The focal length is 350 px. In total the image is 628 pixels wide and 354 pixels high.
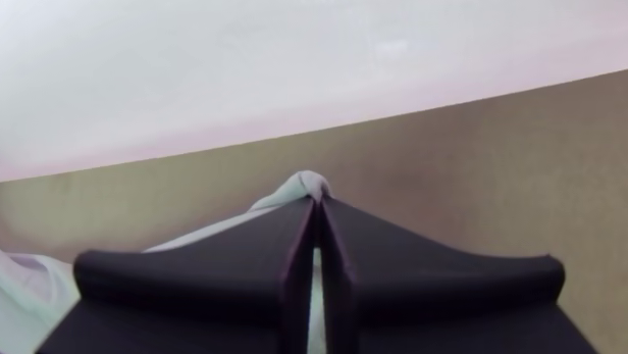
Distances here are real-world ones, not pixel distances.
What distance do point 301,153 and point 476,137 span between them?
100mm

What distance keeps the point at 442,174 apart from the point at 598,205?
0.091 meters

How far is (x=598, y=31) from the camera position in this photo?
159 mm

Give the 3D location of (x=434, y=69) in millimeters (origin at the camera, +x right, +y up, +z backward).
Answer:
(73, 63, -196)

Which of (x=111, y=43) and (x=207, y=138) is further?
(x=207, y=138)

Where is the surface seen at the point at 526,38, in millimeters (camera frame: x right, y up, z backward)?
(130, 78, -171)

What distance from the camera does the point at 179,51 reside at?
18.2 centimetres

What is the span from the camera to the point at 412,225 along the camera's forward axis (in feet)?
0.562

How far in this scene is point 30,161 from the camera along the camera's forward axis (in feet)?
1.007

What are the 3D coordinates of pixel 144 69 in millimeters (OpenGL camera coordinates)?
(-107, 63, -194)

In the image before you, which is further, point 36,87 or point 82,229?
point 82,229

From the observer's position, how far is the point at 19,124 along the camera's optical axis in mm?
244

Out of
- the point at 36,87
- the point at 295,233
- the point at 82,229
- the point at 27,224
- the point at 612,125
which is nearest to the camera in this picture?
the point at 295,233

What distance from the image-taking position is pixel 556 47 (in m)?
0.174

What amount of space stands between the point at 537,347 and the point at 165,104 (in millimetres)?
243

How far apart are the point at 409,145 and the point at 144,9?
6.32 inches

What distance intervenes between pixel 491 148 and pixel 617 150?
0.263 ft

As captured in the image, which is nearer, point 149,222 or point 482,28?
point 482,28

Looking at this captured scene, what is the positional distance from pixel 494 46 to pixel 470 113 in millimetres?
47

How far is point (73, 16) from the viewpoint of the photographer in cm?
14.9

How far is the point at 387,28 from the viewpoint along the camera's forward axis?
0.559 feet

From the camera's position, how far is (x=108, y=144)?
0.270m

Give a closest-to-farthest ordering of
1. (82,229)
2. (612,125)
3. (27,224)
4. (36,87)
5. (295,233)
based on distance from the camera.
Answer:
(295,233) < (612,125) < (36,87) < (82,229) < (27,224)
